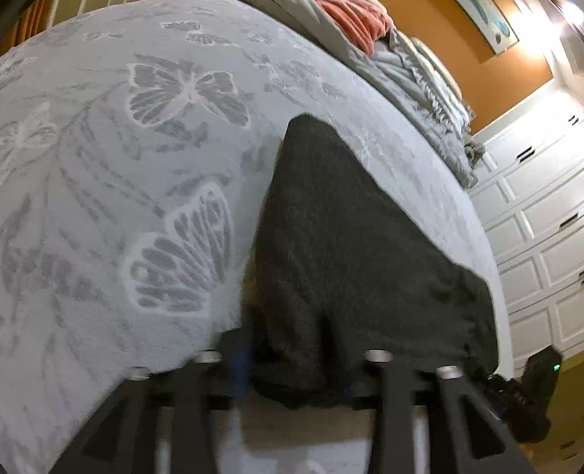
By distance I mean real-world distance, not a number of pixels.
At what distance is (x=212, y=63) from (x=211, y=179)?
0.616ft

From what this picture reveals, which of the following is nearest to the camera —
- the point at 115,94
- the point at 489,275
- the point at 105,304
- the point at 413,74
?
the point at 105,304

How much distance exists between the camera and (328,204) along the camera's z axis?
17.6 cm

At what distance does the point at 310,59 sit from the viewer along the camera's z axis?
463 mm

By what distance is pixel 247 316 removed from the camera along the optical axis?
0.12m

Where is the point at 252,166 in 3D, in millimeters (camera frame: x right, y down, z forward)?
(-29, -53, 173)

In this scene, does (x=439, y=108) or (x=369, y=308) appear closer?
(x=369, y=308)

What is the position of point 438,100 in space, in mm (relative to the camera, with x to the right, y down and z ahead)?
(852, -818, 1055)

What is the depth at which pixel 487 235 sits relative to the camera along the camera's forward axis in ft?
4.82

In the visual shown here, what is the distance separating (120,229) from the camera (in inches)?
3.83

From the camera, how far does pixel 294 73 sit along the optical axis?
13.36 inches

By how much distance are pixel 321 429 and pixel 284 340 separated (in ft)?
0.23

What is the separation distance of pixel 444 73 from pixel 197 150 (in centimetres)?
196.6

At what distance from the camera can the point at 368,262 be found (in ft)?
0.57

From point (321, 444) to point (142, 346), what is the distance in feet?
0.37

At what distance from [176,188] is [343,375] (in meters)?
0.13

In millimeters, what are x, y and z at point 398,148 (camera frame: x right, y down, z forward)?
(234, -199, 473)

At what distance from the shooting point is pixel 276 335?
0.343 feet

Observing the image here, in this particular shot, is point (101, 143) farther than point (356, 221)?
No

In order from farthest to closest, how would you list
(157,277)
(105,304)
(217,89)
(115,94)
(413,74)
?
(413,74) → (217,89) → (115,94) → (157,277) → (105,304)

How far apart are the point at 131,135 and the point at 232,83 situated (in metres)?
0.14

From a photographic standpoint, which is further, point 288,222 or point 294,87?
point 294,87

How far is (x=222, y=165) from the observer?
0.16 meters
